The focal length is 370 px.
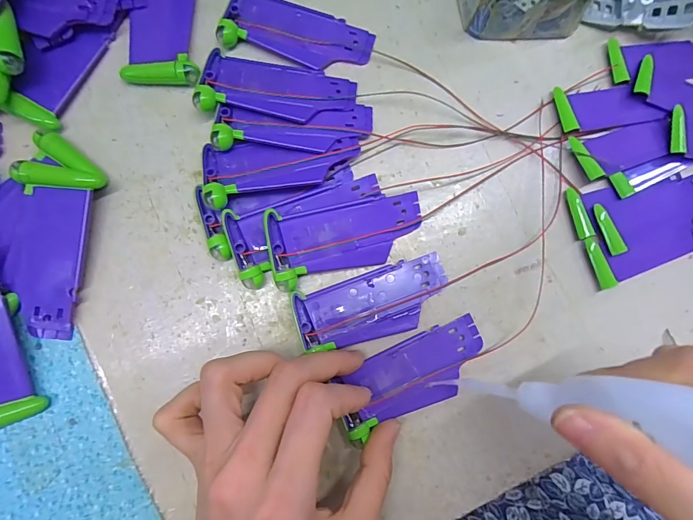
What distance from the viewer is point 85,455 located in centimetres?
19.4

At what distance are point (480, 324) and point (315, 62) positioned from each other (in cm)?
18.7

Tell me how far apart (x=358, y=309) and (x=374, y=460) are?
77 mm

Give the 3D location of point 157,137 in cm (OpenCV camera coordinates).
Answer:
(-11.2, -7.2, 22.0)

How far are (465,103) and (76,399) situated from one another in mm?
281

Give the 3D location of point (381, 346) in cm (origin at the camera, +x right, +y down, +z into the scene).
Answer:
(2.0, 5.0, 21.7)

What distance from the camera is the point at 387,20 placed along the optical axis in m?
0.239

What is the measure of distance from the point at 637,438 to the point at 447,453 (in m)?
0.106

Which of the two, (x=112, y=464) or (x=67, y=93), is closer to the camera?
(x=112, y=464)

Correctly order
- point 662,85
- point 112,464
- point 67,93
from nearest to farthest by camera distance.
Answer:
point 112,464 < point 67,93 < point 662,85

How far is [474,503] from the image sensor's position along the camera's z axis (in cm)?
20.6

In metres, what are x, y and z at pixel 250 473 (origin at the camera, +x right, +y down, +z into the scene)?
(-0.038, 0.085, 0.148)

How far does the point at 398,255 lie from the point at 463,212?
0.049 metres

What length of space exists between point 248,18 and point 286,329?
18.9cm

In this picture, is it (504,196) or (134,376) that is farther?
(504,196)

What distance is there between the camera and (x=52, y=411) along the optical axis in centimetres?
19.5

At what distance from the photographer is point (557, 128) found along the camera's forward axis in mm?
234

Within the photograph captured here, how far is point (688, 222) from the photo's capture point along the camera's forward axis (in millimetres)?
234

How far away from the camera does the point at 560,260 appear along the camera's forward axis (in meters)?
0.228

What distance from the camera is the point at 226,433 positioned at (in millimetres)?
161

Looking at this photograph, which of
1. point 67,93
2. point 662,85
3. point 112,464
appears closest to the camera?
point 112,464

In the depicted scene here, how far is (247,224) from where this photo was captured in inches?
8.15
